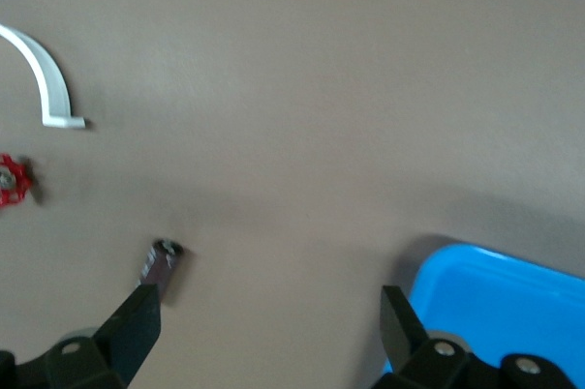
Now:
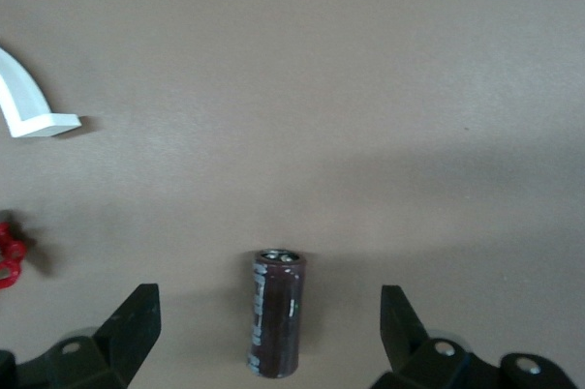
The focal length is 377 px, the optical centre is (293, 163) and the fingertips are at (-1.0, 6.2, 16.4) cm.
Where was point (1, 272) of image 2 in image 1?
[13, 195]
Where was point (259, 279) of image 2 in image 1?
[150, 256]
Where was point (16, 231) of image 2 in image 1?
[29, 172]
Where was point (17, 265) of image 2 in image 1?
[23, 193]
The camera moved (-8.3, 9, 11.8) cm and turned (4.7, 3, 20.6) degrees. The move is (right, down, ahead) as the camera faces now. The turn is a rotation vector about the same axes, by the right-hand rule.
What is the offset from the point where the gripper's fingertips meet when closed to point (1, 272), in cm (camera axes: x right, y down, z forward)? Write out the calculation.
Same point in image 1: (13, 195)
Lens distortion: small
Corrected for the turn = (13, 195) rotated by (-4.7, -3, -20.6) degrees = (12, 335)
Parallax in y = 335 − 272 = 63 px
Pixels from centre = 335 − 163 = 172 px
Depth = (focal length × move down − pixels from centre × move ahead) ÷ parallax = (377 × 9 − 172 × 11.8) ÷ 63 = (3393 − 2029.6) ÷ 63 = 1363.4 ÷ 63 = 21.6 cm
Right of the camera ≈ -17.0 cm
Down from the camera ≈ 6.3 cm
From the fingertips = (right, down, depth) − fingertips = (-17.0, 6.3, 21.6) − (-1.0, 6.2, 16.4) = (-16.0, 0.1, 5.2) cm
Would the fingertips close on that exact spot? no
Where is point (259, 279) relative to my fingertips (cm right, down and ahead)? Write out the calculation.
Same point in image 1: (150, 256)
Lens distortion: small
Corrected for the turn = (150, 256) rotated by (-4.7, -3, -20.6) degrees = (173, 342)
Parallax in x = 173 − 259 = -86 px
Pixels from centre = 173 − 293 = -120 px
Depth = (focal length × move right − pixels from centre × move ahead) ÷ parallax = (377 × (-8.3) − (-120) × 11.8) ÷ (-86) = (-3129.1 − (-1416)) ÷ (-86) = -1713.1 ÷ (-86) = 19.9 cm
Right of the camera = (x − centre x) × depth ÷ focal length = (259 − 293) × 19.9 ÷ 377 = -1.8 cm
Down from the camera = (y − centre y) × depth ÷ focal length = (279 − 163) × 19.9 ÷ 377 = 6.1 cm
From the fingertips = (right, down, depth) − fingertips = (-1.8, 6.1, 19.9) − (-1.0, 6.2, 16.4) = (-0.8, -0.1, 3.5) cm
Would the fingertips close on that exact spot? no
